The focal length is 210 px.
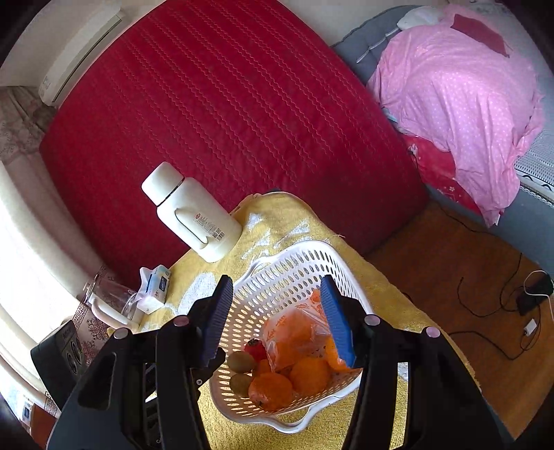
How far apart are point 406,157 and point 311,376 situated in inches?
44.64

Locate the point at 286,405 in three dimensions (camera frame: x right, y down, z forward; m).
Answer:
(0.010, 0.148, 0.130)

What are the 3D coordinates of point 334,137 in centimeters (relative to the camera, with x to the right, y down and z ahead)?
(27.8, -41.2, 89.2)

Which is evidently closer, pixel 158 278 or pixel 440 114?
pixel 158 278

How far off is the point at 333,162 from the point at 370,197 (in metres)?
0.262

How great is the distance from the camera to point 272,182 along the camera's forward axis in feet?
3.103

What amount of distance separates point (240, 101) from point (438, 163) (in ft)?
3.194

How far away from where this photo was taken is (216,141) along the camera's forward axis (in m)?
0.882

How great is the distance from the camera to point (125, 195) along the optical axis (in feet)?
2.968

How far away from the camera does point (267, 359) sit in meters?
0.188

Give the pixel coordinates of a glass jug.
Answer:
(108, 301)

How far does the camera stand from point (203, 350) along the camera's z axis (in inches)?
2.83

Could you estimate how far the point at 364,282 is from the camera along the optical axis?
0.224 meters

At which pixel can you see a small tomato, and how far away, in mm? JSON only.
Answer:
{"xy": [255, 350], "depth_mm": 201}

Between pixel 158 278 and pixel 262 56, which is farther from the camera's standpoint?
pixel 262 56

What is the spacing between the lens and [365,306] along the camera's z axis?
0.133 metres

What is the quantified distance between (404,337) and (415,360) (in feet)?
0.042

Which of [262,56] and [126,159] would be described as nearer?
[262,56]

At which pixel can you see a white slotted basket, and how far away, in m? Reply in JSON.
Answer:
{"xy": [278, 258], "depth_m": 0.234}

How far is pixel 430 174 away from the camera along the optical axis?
0.855 m
